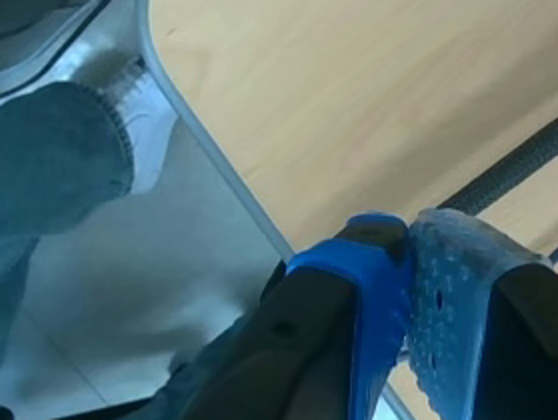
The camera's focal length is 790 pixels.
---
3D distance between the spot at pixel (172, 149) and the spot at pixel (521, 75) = 85.1 centimetres
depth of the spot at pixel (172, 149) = 116.8 centimetres
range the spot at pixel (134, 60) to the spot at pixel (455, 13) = 79.3 centimetres
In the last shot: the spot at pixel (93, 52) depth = 113.8 centimetres
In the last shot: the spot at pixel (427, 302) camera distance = 12.4 centimetres
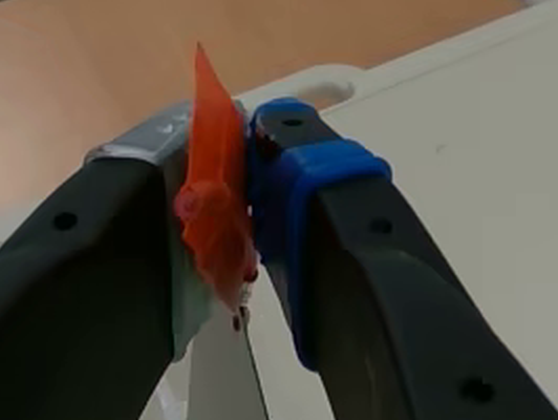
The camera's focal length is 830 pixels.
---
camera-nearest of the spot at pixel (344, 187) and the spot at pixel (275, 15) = the spot at pixel (344, 187)
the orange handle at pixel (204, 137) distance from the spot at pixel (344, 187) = 2.3 centimetres
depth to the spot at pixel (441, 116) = 46.6 centimetres
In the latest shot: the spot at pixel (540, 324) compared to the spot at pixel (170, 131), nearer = the spot at pixel (170, 131)
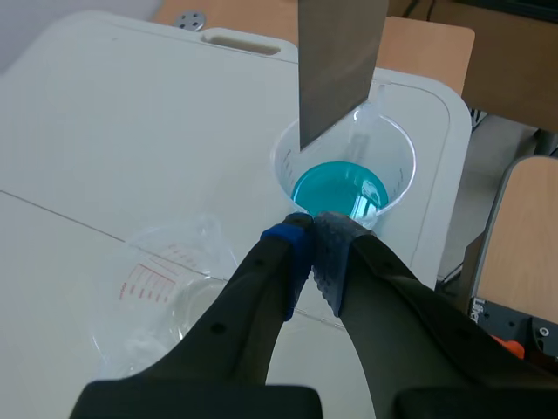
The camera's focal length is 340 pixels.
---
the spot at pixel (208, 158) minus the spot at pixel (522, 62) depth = -43.2 centimetres
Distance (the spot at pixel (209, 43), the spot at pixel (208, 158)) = 16.5 centimetres
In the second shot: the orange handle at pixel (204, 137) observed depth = 11.3 centimetres
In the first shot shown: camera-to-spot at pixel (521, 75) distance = 36.0 centimetres
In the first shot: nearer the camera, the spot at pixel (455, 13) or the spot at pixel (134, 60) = the spot at pixel (455, 13)
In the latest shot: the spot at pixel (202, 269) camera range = 28.9 centimetres
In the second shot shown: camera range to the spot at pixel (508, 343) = 38.5 centimetres
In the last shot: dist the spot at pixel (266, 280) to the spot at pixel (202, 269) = 21.5 centimetres
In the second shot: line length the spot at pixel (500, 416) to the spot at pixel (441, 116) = 41.4 centimetres
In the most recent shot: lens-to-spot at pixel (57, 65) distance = 42.5 centimetres
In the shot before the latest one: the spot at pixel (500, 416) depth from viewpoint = 6.4 centimetres
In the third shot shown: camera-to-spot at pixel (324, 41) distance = 11.0 centimetres
